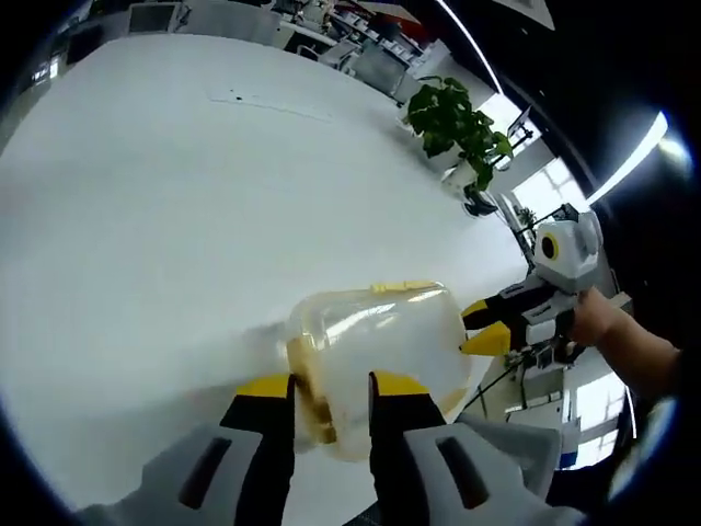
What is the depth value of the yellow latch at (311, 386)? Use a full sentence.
The z-distance from the camera to the yellow latch at (311, 386) is 107 mm.
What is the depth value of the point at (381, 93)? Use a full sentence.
The z-distance from the camera to the point at (381, 93) is 959 mm.
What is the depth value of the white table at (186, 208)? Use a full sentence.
The z-distance from the camera to the white table at (186, 208) is 173 mm.
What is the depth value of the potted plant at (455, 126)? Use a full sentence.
The z-distance from the camera to the potted plant at (455, 126) is 488 mm.
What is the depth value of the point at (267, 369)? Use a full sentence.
The z-distance from the camera to the point at (267, 369) is 160 mm.
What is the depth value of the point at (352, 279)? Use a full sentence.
The z-distance from the camera to the point at (352, 279) is 253 mm.
